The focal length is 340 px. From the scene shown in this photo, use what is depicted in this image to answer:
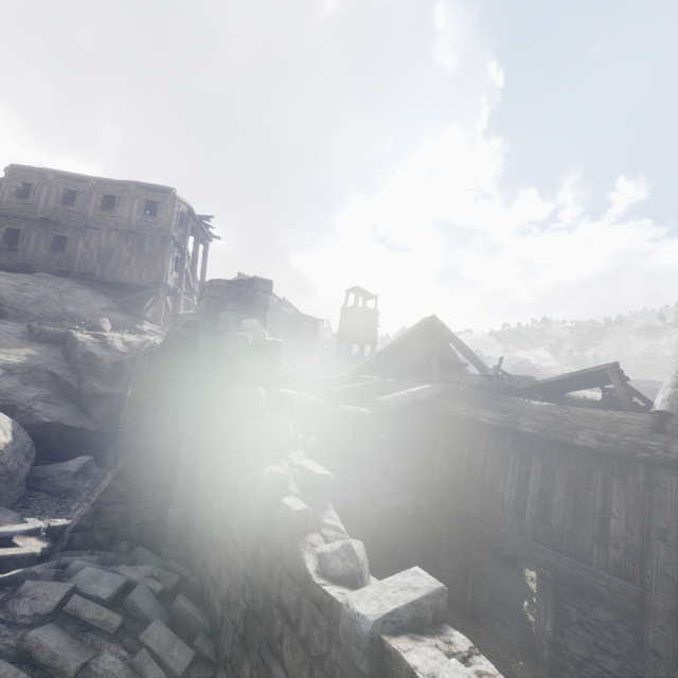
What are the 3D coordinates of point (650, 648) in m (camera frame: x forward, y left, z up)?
(5.38, -4.95, -4.91)

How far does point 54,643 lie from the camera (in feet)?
12.2

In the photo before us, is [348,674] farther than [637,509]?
No

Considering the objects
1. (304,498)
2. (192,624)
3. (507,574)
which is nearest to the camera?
(304,498)

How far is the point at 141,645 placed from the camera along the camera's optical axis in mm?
4141

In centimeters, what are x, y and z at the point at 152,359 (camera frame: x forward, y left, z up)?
(632, 349, -39)

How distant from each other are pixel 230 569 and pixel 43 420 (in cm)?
1001

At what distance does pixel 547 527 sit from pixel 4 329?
18.0m

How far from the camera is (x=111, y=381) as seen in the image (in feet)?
39.0

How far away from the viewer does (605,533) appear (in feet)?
20.3

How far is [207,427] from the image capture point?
244 inches

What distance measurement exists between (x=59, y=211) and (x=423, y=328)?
20988 millimetres

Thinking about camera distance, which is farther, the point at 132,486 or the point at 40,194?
the point at 40,194

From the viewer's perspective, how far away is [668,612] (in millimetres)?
5305

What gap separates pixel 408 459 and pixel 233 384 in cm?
649

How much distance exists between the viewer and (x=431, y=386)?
9.45m

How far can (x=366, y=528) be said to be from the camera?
307 inches

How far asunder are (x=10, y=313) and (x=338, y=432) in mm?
15622

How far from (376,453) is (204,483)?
12.9 feet

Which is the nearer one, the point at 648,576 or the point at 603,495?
the point at 648,576

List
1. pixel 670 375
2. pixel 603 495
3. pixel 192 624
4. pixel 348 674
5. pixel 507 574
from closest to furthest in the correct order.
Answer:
pixel 348 674 → pixel 192 624 → pixel 603 495 → pixel 670 375 → pixel 507 574

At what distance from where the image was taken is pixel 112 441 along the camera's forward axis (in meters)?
12.1

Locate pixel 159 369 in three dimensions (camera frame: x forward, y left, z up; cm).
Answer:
(640, 339, -57)
